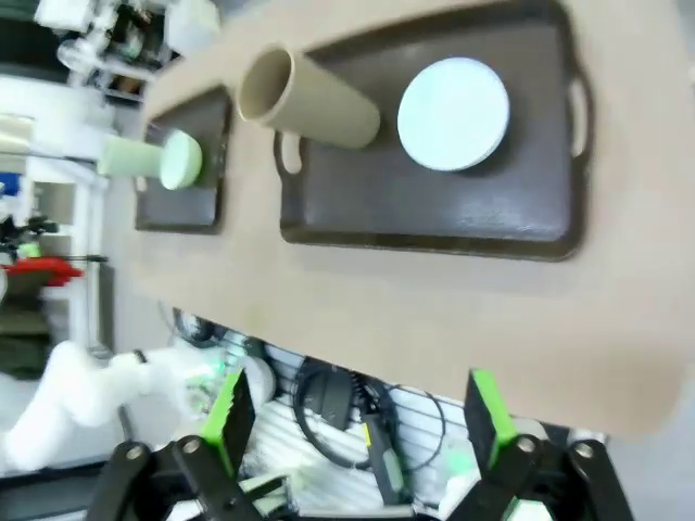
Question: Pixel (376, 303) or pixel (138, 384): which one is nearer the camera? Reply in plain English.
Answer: Of pixel (376, 303) and pixel (138, 384), nearest the camera position is pixel (376, 303).

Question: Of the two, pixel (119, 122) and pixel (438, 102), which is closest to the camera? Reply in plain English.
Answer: Pixel (119, 122) and pixel (438, 102) differ in depth, and the closer of them is pixel (438, 102).

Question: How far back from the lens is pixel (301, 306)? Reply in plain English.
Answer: The distance between the lens and pixel (301, 306) is 56.1 cm.

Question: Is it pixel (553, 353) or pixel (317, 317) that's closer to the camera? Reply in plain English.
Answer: Of pixel (553, 353) and pixel (317, 317), the one in front from the camera's view is pixel (553, 353).

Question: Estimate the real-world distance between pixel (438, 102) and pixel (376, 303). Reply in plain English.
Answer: Measured in 3D, the distance from pixel (438, 102) to pixel (376, 303) is 24.5 cm.

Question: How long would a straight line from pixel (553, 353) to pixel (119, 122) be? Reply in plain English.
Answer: A straight line from pixel (553, 353) to pixel (119, 122) would be 426.0 cm long.

